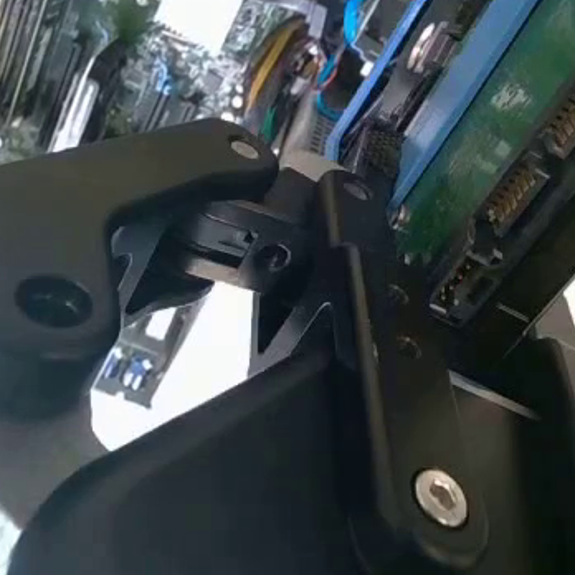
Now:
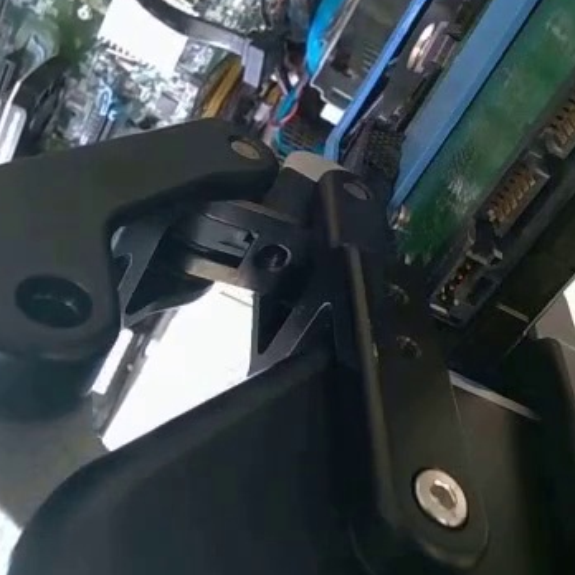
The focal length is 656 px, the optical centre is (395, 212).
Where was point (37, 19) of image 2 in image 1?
[100, 6]
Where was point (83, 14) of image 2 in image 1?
[141, 0]
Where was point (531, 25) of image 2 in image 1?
on the gripper
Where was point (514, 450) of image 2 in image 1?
on the gripper
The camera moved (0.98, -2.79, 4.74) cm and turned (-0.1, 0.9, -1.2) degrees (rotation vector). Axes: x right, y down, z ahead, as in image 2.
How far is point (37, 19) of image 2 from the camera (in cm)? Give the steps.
Match in image 1: (100, 6)
Lens distortion: small
Corrected for the turn = (100, 6) rotated by (0.1, -0.9, 1.2) degrees = (92, -3)
Disparity in x = 92 − 37 = 55 px
Pixels from centre = 92 − 395 = -303 px
Depth = (focal length × move right − pixels from centre × move ahead) / disparity = (656 × 0.98 − (-303) × 4.74) / 55 = (642.88 − (-1436.22)) / 55 = 2079.1 / 55 = 37.8 cm
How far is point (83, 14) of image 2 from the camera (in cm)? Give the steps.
Match in image 1: (141, 0)
Lens distortion: small
Corrected for the turn = (141, 0) rotated by (0.1, -0.9, 1.2) degrees = (133, -8)
Disparity in x = 133 − 83 = 50 px
Pixels from centre = 133 − 395 = -262 px
Depth = (focal length × move right − pixels from centre × move ahead) / disparity = (656 × 0.98 − (-262) × 4.74) / 50 = (642.88 − (-1241.88)) / 50 = 1884.76 / 50 = 37.7 cm
